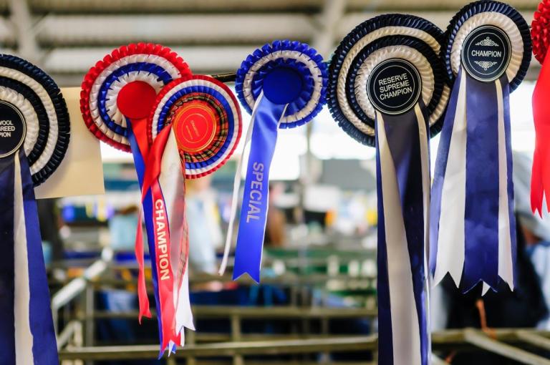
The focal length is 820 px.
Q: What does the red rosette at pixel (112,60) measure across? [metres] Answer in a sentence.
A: Side to side, the width of the red rosette at pixel (112,60) is about 0.126 metres.
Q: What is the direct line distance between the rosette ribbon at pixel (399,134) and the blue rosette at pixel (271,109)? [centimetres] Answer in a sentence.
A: Taking depth into account, the rosette ribbon at pixel (399,134) and the blue rosette at pixel (271,109) are 15.7 centimetres apart.
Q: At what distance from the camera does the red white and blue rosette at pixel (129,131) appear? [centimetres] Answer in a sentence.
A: In camera coordinates, the red white and blue rosette at pixel (129,131) has a depth of 98.5 centimetres.
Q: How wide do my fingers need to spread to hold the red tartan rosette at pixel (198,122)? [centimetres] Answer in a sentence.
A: The real-world width of the red tartan rosette at pixel (198,122) is close to 11.6 centimetres.
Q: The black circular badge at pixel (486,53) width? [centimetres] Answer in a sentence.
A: The width of the black circular badge at pixel (486,53) is 6.7 centimetres.
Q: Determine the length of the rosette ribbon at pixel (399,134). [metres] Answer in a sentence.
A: The estimated length of the rosette ribbon at pixel (399,134) is 0.416 metres.
